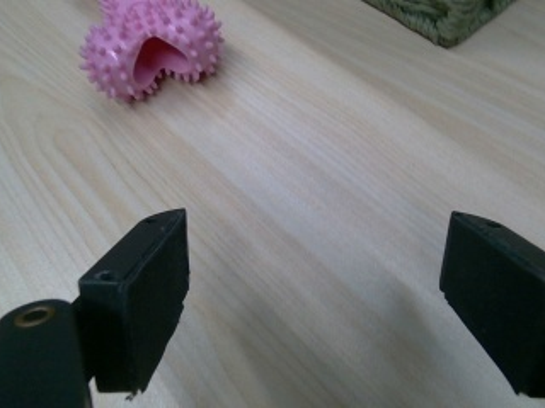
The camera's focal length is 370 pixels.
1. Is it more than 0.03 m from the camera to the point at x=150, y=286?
yes
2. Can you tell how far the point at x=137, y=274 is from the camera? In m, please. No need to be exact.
Roughly 0.07 m from the viewpoint.
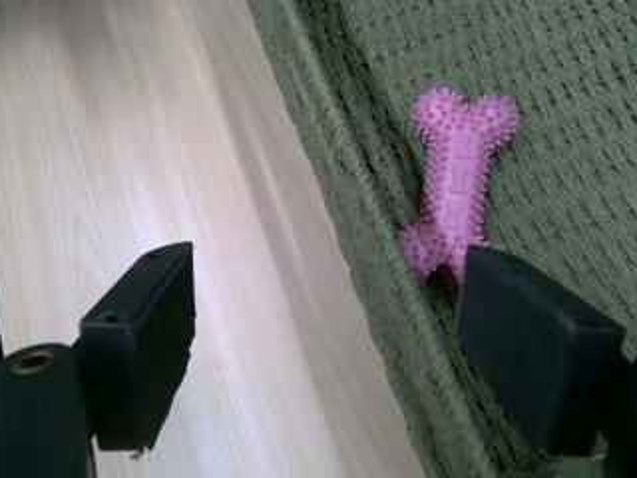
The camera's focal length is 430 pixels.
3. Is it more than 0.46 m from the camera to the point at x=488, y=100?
no
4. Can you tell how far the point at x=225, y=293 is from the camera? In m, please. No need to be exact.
Roughly 0.27 m from the viewpoint.
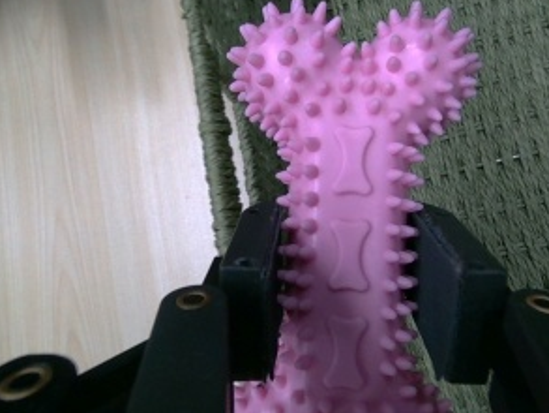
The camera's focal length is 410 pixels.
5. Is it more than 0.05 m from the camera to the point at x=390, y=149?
yes
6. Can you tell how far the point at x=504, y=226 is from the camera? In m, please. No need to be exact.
Roughly 0.22 m from the viewpoint.
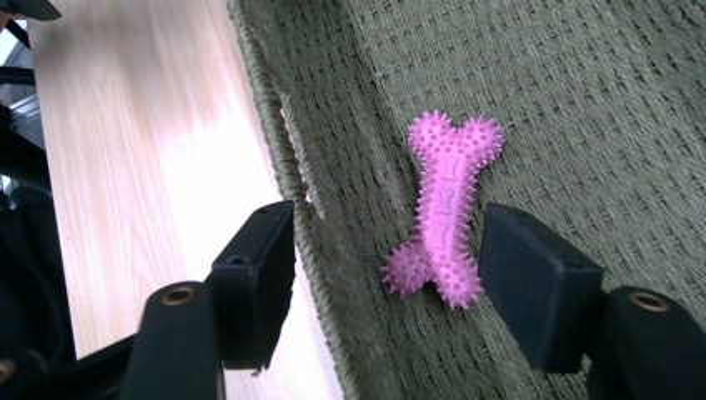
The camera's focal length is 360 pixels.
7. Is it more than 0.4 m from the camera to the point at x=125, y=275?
no
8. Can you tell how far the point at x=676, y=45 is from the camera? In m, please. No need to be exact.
Roughly 0.23 m from the viewpoint.
